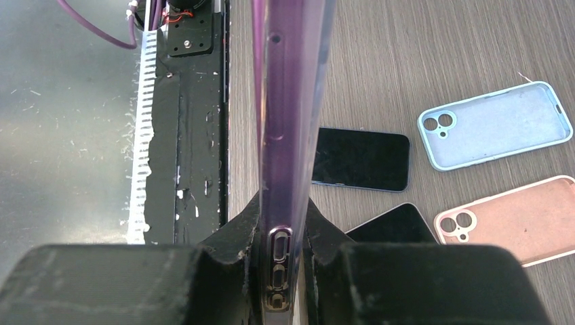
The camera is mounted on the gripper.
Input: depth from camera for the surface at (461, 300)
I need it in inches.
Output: Estimated at 1.2 in.
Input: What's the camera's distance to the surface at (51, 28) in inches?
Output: Depth: 19.3 in.
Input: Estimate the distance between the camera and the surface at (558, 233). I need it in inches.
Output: Close to 12.0 in.
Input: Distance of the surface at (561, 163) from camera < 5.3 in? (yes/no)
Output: no
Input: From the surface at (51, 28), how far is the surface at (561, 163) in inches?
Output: Just about 29.9 in.
